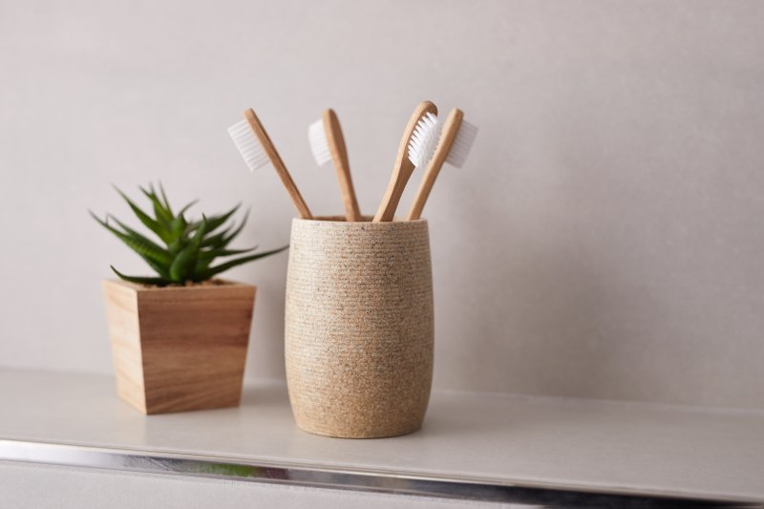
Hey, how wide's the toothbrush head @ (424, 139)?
1.3 cm
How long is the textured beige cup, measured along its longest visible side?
10.8 cm
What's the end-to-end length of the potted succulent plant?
12.6 cm
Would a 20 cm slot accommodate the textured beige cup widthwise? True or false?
true
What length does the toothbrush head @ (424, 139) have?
2.7 cm
